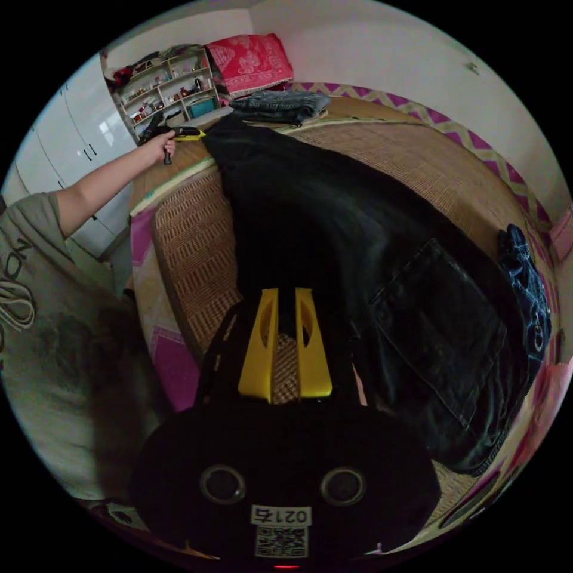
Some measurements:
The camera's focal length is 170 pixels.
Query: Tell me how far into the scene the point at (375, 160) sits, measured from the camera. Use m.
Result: 0.289
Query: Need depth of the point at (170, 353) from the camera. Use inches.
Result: 6.9
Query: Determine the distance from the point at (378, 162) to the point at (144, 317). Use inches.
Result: 21.6
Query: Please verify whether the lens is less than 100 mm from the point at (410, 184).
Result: No
